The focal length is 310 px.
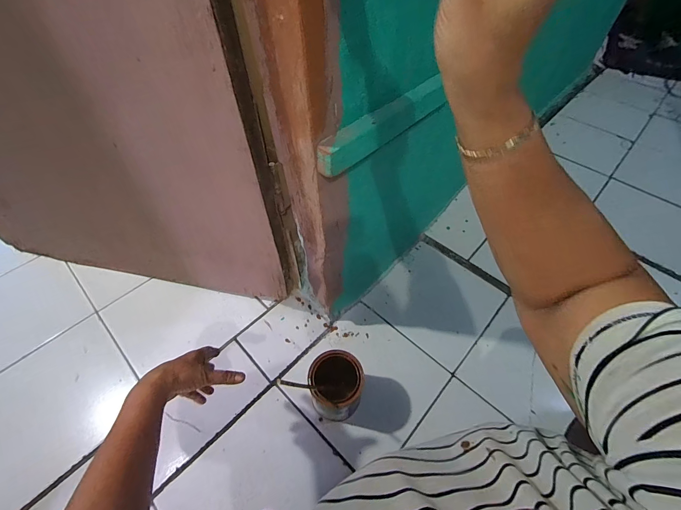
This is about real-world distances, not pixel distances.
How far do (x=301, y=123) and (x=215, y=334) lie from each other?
553 mm

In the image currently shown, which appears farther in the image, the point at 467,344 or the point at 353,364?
the point at 467,344

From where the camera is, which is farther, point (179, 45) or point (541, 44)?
point (541, 44)

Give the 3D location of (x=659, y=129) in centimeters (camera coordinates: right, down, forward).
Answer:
(128.7, -50.7, 126.3)

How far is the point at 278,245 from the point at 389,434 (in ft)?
1.537

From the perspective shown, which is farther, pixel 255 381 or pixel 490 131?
pixel 255 381

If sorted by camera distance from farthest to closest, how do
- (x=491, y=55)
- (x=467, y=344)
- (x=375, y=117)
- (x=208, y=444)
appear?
1. (x=467, y=344)
2. (x=208, y=444)
3. (x=375, y=117)
4. (x=491, y=55)

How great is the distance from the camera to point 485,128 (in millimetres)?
217

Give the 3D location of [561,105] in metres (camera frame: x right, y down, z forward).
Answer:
(0.971, -0.659, 1.379)

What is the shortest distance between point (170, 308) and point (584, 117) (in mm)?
1714

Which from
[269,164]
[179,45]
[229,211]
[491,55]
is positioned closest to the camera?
[491,55]

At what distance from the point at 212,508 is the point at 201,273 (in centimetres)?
48.0

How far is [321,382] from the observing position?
2.022ft

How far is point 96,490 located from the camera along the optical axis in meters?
0.319

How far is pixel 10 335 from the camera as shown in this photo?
2.822 feet

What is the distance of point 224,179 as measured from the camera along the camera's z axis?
0.517m

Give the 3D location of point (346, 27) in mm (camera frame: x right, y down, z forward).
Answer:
(6, -249, 343)

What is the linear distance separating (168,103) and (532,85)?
156.1cm

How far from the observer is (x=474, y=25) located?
0.178 metres

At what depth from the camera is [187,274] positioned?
791 mm

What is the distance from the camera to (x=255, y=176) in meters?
0.487

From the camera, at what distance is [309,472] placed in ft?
2.052

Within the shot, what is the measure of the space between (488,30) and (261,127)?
1.232 ft
